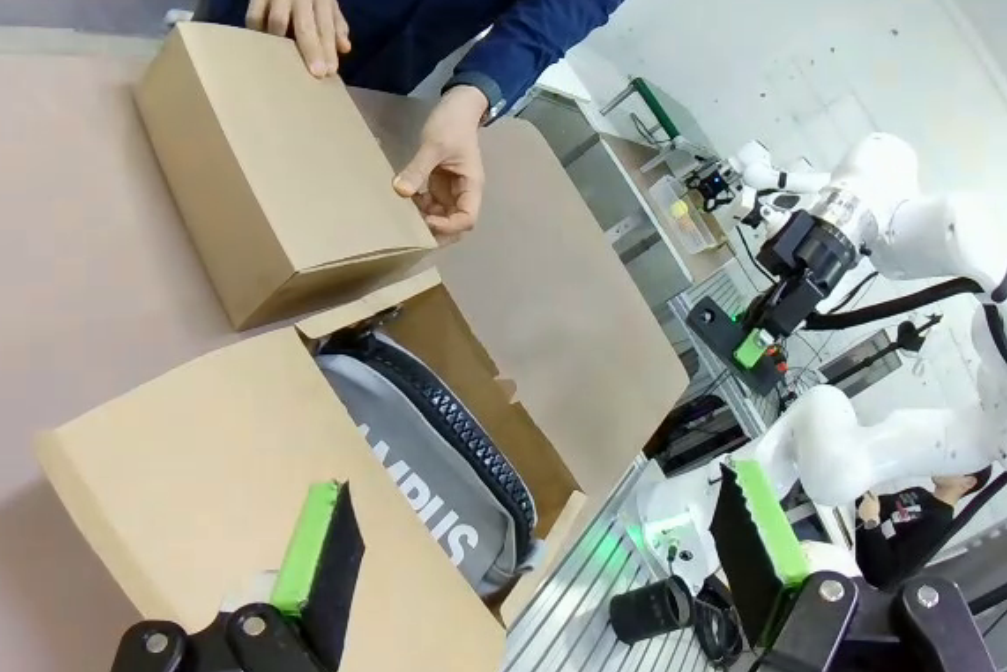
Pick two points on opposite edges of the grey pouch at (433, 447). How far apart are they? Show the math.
Real size ≈ 20.3 cm
Edge pixels: (350, 330), (522, 571)
Apparent size = √((522 - 350)² + (571 - 330)²) = 296 px
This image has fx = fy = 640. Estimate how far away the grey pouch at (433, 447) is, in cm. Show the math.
Depth = focal length · real size / apparent size = 640 · 20.3 / 296 = 43.9 cm
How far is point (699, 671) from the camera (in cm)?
94.5
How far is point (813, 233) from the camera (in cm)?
63.1
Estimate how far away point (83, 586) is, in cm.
28.2
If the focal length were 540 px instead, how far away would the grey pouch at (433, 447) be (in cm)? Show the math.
Depth = focal length · real size / apparent size = 540 · 20.3 / 296 = 37.0 cm
